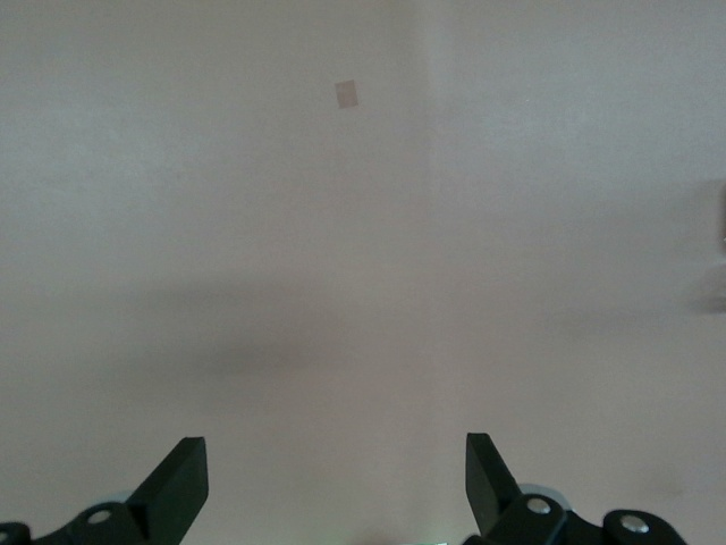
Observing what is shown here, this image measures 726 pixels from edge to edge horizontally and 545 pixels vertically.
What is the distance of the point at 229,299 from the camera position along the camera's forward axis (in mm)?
582

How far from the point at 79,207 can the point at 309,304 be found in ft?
1.048

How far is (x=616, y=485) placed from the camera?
2.056 ft

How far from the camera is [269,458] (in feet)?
2.060

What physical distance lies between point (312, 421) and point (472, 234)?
337 millimetres

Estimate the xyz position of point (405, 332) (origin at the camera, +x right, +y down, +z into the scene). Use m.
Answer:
(0.052, 0.073, 0.587)

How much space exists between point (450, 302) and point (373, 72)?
0.301 meters

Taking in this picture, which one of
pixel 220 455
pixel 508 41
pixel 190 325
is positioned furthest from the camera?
pixel 220 455

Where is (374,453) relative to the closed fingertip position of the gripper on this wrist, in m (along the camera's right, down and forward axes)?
(0.022, 0.188, 0.459)

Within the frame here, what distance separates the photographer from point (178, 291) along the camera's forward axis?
0.581 m

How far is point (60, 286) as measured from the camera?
22.91 inches

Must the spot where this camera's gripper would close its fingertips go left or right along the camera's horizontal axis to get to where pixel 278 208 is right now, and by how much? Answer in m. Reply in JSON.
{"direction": "left", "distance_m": 0.101}

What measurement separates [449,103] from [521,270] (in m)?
0.227

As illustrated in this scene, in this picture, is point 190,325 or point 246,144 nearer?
point 246,144

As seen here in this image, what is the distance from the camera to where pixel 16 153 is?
54.8 centimetres

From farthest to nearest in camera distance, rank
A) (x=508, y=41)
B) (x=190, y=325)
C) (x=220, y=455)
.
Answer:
(x=220, y=455), (x=190, y=325), (x=508, y=41)

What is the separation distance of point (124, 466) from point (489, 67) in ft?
2.404

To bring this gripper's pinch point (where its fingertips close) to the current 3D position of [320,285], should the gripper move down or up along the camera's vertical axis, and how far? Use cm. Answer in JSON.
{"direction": "up", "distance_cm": 5.2}

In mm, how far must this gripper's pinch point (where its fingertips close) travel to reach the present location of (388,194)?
423

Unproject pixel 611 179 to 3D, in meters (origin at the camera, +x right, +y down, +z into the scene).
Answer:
(0.305, -0.121, 0.543)

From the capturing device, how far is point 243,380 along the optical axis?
605 millimetres

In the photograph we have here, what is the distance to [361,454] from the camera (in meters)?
0.624

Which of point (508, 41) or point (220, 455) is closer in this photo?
point (508, 41)

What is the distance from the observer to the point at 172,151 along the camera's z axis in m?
0.545

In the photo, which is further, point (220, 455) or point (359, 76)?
point (220, 455)

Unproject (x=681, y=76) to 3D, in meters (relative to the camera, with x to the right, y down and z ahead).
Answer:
(0.373, -0.238, 0.517)

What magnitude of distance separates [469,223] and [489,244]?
39mm
